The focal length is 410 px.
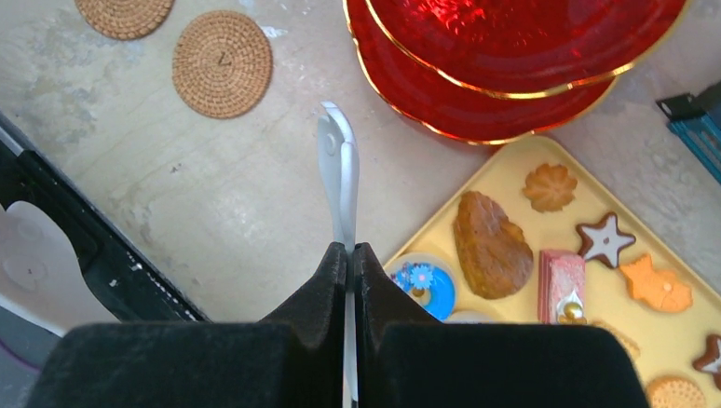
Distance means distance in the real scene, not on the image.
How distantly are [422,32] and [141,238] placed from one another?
0.340 m

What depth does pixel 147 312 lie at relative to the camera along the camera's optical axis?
0.409 m

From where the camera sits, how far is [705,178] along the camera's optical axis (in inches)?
13.67

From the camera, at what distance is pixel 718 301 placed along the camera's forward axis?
1.143ft

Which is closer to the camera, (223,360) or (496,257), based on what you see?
(223,360)

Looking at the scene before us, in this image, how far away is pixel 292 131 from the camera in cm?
38.2

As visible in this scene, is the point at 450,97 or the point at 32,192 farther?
the point at 32,192

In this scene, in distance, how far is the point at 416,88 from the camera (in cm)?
34.3

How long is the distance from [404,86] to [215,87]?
0.179 m

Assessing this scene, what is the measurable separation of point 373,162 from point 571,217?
0.600 ft

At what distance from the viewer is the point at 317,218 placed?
0.386 m

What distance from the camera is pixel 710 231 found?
350 mm

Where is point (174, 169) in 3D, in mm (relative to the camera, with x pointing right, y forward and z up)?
(-184, 397, 35)

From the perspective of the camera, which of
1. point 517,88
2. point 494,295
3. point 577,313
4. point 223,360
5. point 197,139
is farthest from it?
point 197,139

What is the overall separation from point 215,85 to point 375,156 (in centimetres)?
16.6

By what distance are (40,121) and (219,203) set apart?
0.209 m

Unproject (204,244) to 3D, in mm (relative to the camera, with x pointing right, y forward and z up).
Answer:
(-156, 401, -40)

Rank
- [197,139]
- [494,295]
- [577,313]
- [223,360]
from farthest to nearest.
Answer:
[197,139], [494,295], [577,313], [223,360]

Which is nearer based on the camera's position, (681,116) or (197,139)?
(681,116)

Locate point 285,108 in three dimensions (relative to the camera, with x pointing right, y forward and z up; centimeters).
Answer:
(-7.1, 38.1, 9.0)

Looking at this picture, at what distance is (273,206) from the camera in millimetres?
390

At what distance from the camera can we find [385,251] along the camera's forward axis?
1.253ft

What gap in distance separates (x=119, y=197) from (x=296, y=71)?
0.222 meters
